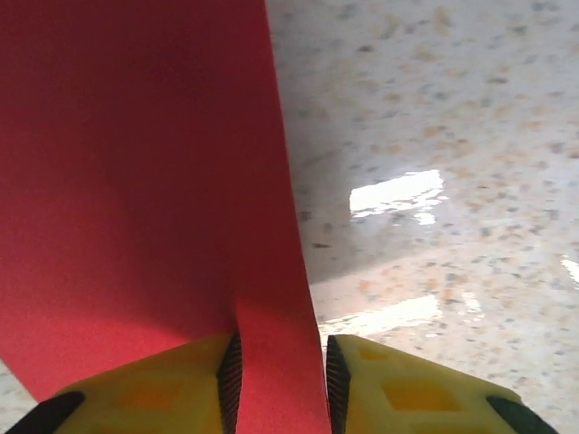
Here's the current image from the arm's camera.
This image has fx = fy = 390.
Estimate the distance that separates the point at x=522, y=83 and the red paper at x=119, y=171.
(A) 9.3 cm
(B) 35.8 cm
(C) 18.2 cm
A

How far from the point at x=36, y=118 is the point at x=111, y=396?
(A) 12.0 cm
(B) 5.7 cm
B

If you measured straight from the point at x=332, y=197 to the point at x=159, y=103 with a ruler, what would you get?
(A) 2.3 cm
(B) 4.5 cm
B

